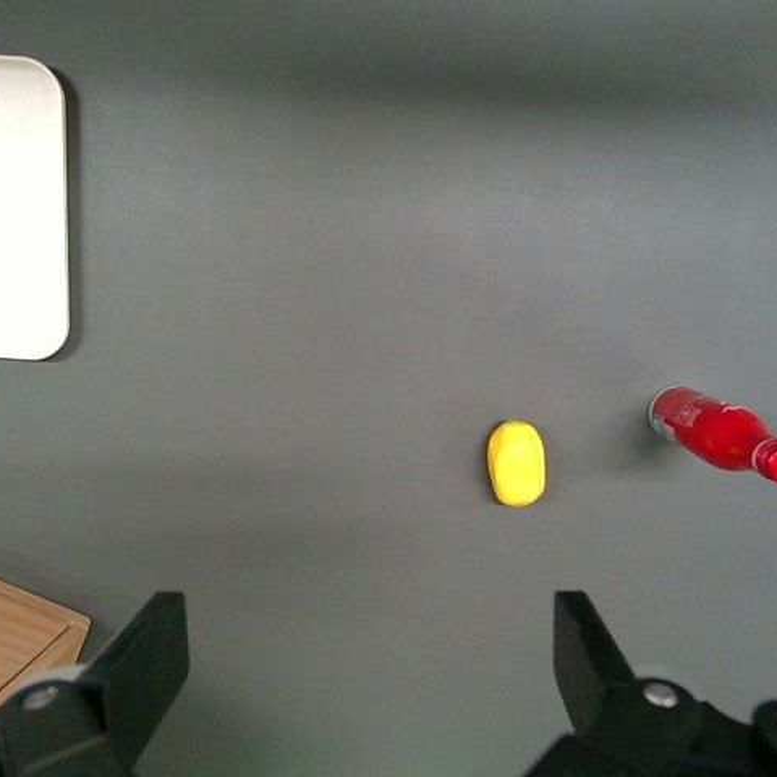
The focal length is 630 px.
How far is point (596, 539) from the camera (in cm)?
61.0
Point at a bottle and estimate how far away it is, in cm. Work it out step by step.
Position in the image: (721, 433)
Opposite edges: (717, 467), (739, 406)
Span in pixels = sqrt((739 - 717)^2 + (467 - 406)^2) = 65 px
Physical span ≈ 5.2 cm
Distance from the camera = focal length * physical span / span in pixels = 630 * 5.2 / 65 = 50.4 cm
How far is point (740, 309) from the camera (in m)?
0.575
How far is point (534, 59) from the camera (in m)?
0.542
